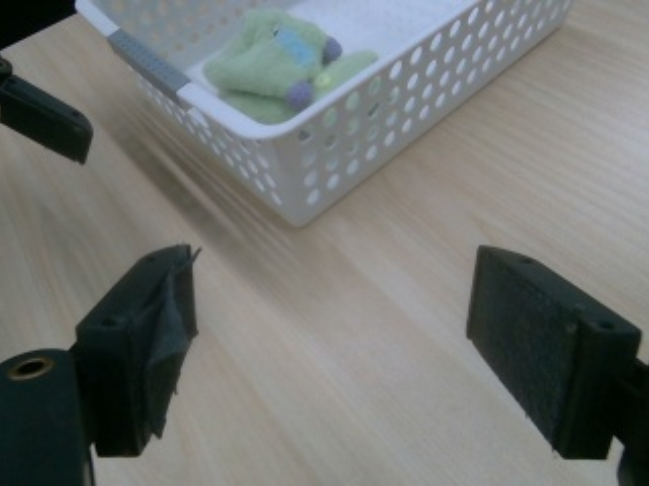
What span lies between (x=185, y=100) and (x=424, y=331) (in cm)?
16.0

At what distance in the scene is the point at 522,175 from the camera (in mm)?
266

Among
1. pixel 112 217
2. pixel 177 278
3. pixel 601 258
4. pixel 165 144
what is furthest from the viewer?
pixel 165 144

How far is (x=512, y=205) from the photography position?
254 millimetres

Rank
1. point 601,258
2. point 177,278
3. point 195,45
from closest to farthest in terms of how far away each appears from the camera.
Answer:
point 177,278 < point 601,258 < point 195,45

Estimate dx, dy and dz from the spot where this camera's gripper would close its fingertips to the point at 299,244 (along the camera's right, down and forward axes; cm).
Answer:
(-1.5, -0.6, 14.0)

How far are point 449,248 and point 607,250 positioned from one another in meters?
0.077

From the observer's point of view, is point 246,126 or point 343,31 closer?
point 246,126

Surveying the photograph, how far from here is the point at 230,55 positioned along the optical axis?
0.936ft

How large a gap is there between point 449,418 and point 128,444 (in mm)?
160

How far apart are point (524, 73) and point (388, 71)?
0.153m

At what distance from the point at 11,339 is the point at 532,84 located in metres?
0.361

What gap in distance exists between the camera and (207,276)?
0.246 metres

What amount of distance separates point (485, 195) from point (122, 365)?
234mm

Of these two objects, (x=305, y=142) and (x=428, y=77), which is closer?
(x=305, y=142)

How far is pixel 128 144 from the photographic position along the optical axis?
312 mm

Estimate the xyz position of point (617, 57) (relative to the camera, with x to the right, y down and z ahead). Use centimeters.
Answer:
(19.8, -12.6, 31.3)

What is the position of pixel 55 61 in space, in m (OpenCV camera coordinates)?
(-0.245, -0.166, 0.382)

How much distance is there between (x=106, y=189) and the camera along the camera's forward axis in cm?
29.0

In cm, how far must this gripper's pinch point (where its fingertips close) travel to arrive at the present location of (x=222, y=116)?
11.2

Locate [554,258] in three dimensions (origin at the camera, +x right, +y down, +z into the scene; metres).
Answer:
(0.117, 0.008, 0.234)

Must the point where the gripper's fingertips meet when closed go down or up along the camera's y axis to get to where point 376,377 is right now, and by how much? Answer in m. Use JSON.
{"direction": "down", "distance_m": 0.056}

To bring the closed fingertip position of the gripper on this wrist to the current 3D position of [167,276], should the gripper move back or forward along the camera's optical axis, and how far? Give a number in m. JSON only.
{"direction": "back", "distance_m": 0.030}

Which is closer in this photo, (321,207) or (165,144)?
(321,207)

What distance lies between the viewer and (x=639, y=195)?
25.0cm

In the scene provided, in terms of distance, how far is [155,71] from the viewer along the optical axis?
0.717 feet

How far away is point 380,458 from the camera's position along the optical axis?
189 mm
